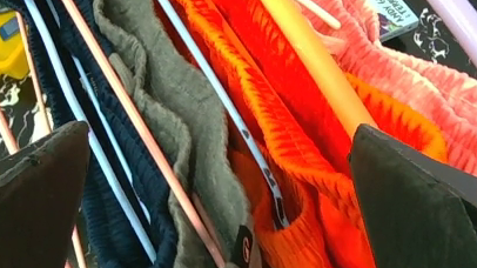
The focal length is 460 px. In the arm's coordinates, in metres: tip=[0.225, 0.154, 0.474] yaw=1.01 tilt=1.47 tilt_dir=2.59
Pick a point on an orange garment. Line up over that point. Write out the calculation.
Orange garment: pixel (286, 140)
Spot straight below the gripper: (234, 201)
Gap right in the picture ≈ 0.023 m
Gap up in the picture ≈ 0.014 m
Picture right, in the arm's axes = (cos(yaw), sin(yaw)) = (cos(1.01), sin(1.01)) = (0.532, 0.847)
Picture up, in the arm's axes = (-sin(yaw), cos(yaw)) = (-0.847, 0.532)
Move = gap right × picture right + gap up × picture up = 0.023 × (0.532, 0.847) + 0.014 × (-0.847, 0.532) = (0.000, 0.027) m
Goal = tip + move = (0.225, 0.154) + (0.000, 0.027) = (0.225, 0.181) m
Distance to move = √(0.000² + 0.027²) = 0.027 m
Lined up to begin with (within 0.02 m)? 0.027 ≥ 0.02, so no
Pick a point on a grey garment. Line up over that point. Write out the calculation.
Grey garment: pixel (180, 140)
Spot straight below the gripper: (234, 201)
Gap right in the picture ≈ -0.031 m
Gap up in the picture ≈ 0.044 m
Picture right, in the arm's axes = (cos(yaw), sin(yaw)) = (cos(1.01), sin(1.01)) = (0.532, 0.847)
Picture up, in the arm's axes = (-sin(yaw), cos(yaw)) = (-0.847, 0.532)
Move = gap right × picture right + gap up × picture up = -0.031 × (0.532, 0.847) + 0.044 × (-0.847, 0.532) = (-0.054, -0.003) m
Goal = tip + move = (0.225, 0.154) + (-0.054, -0.003) = (0.171, 0.151) m
Distance to move = √((-0.054)² + (-0.003)²) = 0.054 m
Lined up to begin with (within 0.02 m)? 0.054 ≥ 0.02, so no
